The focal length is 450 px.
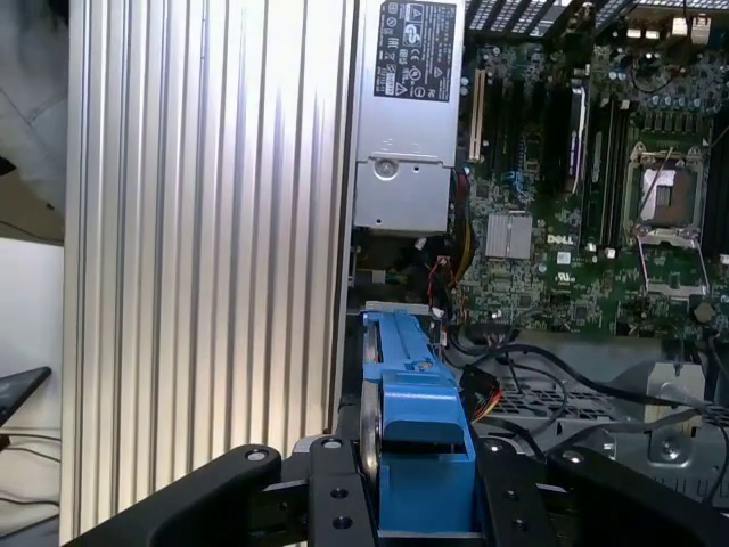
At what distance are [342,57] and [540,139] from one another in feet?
0.721

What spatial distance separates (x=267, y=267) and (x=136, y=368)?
182 millimetres

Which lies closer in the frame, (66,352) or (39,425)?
(66,352)

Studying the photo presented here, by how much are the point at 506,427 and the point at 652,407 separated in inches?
5.03

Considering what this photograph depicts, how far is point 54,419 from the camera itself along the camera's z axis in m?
0.573

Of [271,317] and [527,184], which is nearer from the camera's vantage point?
[527,184]

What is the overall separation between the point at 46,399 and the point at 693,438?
2.315ft

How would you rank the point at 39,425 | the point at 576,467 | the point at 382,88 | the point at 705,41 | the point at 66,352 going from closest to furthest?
the point at 576,467 → the point at 382,88 → the point at 705,41 → the point at 66,352 → the point at 39,425

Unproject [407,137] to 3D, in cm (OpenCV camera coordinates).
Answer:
(2.9, -9.5, 30.1)

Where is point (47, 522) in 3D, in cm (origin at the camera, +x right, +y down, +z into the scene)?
(-41.3, 31.7, 58.3)

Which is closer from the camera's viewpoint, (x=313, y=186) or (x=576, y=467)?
(x=576, y=467)

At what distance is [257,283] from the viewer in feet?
1.581

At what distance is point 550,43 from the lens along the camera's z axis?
1.456ft

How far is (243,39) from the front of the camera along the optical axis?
46.6 centimetres

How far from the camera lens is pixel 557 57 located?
1.455 ft

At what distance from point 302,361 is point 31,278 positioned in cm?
36.1

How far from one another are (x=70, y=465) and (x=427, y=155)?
50.0 centimetres

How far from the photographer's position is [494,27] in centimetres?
42.6

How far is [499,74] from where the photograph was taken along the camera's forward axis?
44.6 centimetres

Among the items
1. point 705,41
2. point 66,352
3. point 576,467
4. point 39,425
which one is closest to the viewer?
point 576,467

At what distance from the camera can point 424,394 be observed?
0.348 feet

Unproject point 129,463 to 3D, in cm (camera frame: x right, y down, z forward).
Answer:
(-25.6, 20.0, 48.8)

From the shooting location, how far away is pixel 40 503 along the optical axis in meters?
0.581
